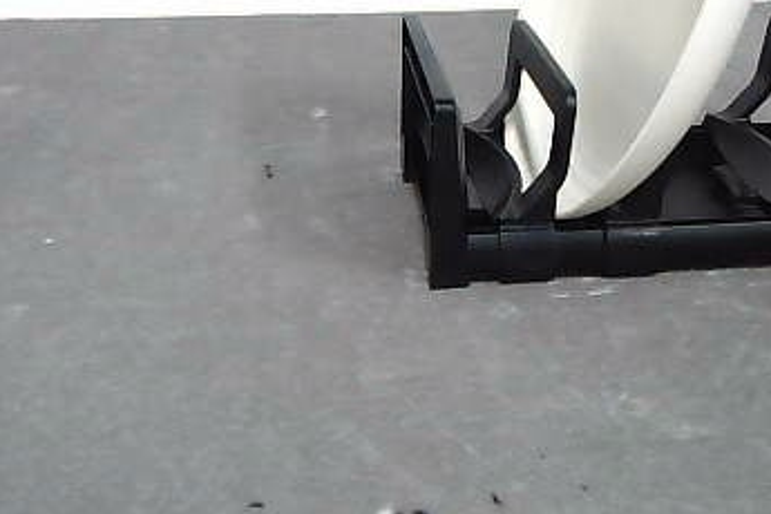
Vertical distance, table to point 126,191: 0 mm.
